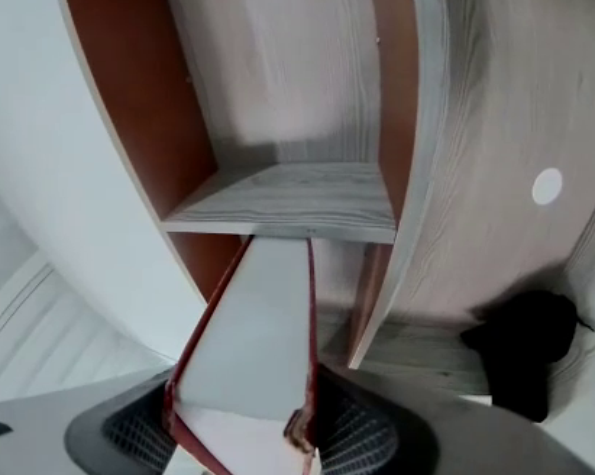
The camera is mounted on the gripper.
The range from the camera to the shelf near (290, 202) is 7.5 in.
The range from the camera to the spot at pixel (251, 183) is 9.2 in.
Between the spot at pixel (414, 333) and the spot at pixel (168, 81), the lens is nearest to the spot at pixel (168, 81).
